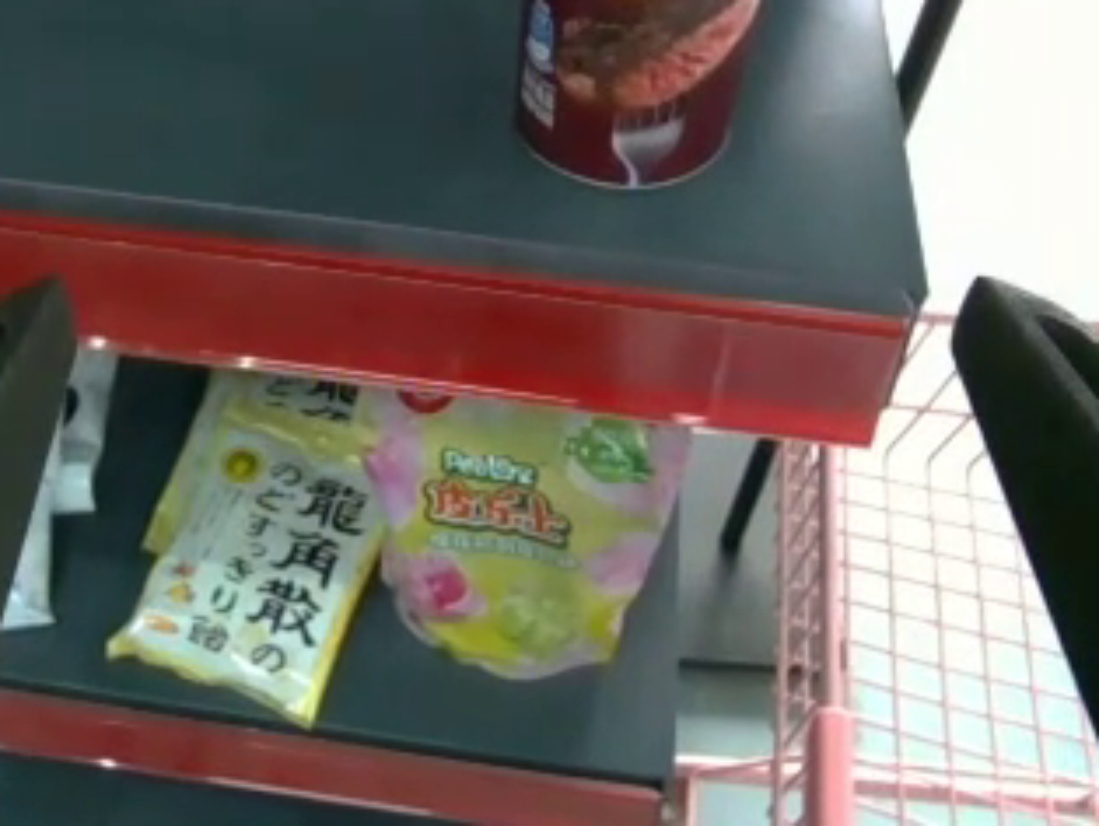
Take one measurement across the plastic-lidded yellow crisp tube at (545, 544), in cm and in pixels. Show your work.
True size ≈ 14.1 cm
Opposite edges: (391, 525), (652, 558)
Size in the image = √((652 − 391)² + (558 − 525)²) = 263 px
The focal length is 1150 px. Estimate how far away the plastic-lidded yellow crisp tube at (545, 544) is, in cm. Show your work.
Distance from the camera = focal length × true size ÷ size in the image = 1150 × 14.1 ÷ 263 = 61.7 cm
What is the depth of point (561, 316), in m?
0.320
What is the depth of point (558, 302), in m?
0.318
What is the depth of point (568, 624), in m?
0.637
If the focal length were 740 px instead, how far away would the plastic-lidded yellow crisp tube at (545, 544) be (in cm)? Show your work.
Distance from the camera = focal length × true size ÷ size in the image = 740 × 14.1 ÷ 263 = 39.7 cm
